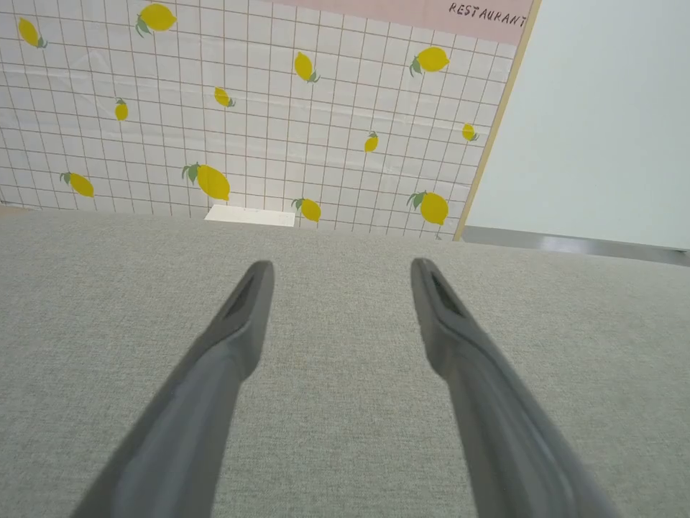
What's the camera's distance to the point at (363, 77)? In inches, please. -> Looks like 30.5 in.
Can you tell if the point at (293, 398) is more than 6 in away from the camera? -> Yep.
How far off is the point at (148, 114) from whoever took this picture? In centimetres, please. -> I'd say 77.9 cm.
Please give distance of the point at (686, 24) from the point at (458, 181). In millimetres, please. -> Straight line: 764 mm.
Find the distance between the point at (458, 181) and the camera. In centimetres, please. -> 92.4 cm, roughly.
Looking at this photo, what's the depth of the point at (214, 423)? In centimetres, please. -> Somewhere near 6.8 cm.
